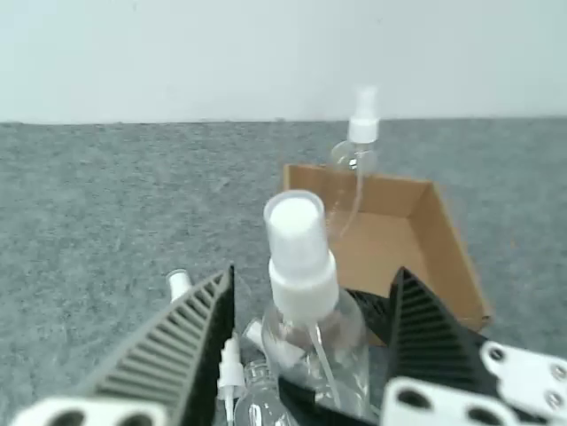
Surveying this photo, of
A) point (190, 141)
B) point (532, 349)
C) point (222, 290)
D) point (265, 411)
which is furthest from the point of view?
point (190, 141)

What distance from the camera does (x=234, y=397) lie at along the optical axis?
26.8 centimetres

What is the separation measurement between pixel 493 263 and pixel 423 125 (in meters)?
0.246

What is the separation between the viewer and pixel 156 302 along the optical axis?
1.025ft

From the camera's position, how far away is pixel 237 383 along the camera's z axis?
0.260m

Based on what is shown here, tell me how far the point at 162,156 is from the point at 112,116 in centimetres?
8.5

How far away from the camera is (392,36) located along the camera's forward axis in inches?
19.32

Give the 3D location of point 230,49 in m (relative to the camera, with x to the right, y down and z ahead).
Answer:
(-0.058, -0.183, 0.446)

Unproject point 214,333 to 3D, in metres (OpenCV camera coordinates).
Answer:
(-0.017, 0.030, 0.100)

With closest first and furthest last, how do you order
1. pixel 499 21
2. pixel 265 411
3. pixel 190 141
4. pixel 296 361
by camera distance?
pixel 296 361 → pixel 265 411 → pixel 190 141 → pixel 499 21

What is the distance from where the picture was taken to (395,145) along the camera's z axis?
20.70 inches

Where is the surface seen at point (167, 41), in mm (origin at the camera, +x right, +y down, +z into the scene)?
(-120, -181, 420)

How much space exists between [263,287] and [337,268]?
7.3 cm

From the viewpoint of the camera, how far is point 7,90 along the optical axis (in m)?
0.410

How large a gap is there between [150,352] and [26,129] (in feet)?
1.434

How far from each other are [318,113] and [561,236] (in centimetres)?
32.0

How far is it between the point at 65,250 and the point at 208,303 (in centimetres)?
27.6

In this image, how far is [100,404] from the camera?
0.072 metres

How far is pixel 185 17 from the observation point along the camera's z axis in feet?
1.341

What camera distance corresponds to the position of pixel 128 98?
452mm

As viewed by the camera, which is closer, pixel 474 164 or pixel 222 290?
pixel 222 290

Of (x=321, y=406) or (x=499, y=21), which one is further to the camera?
(x=499, y=21)

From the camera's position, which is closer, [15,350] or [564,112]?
[15,350]
